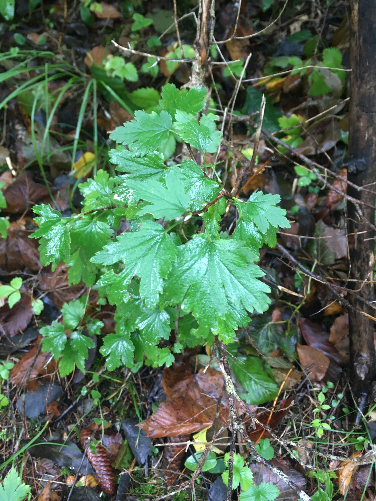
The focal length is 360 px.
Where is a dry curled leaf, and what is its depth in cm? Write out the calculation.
Pixel: (188, 402)
Opposite edges: (147, 434), (221, 375)
Size in the image = √((221 − 147)² + (434 − 375)²) = 95 px
True size ≈ 10.9 cm
Distance from the camera = focal length × true size / size in the image = 360 × 10.9 / 95 = 41.3 cm
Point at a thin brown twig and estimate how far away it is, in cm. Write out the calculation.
Pixel: (250, 166)
Opposite edges: (236, 195), (264, 95)
Size in the image = √((264 − 236)² + (195 − 95)²) = 104 px
True size ≈ 11.3 cm
Distance from the camera = focal length × true size / size in the image = 360 × 11.3 / 104 = 39.1 cm
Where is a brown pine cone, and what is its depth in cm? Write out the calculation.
Pixel: (99, 463)
Opposite edges: (84, 427), (112, 494)
Size in the image = √((112 − 84)² + (494 − 427)²) = 73 px
True size ≈ 8.3 cm
Distance from the camera = focal length × true size / size in the image = 360 × 8.3 / 73 = 40.9 cm
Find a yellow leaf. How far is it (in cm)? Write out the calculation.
Pixel: (346, 473)
Opposite edges: (339, 492), (357, 451)
Size in the image = √((357 − 339)² + (492 − 451)²) = 45 px
True size ≈ 4.6 cm
Distance from the camera = focal length × true size / size in the image = 360 × 4.6 / 45 = 36.8 cm
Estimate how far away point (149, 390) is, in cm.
44.6
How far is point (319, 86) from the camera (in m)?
0.536
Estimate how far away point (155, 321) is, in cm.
34.6
